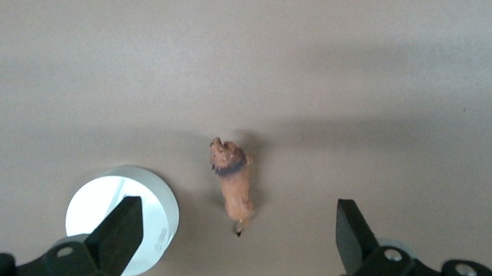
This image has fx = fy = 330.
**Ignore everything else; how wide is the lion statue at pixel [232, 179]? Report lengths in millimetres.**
31

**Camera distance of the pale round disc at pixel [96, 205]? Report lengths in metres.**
0.359

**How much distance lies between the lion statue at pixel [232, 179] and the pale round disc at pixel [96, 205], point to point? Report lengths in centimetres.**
16.1

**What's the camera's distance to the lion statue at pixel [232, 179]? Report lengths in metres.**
0.322

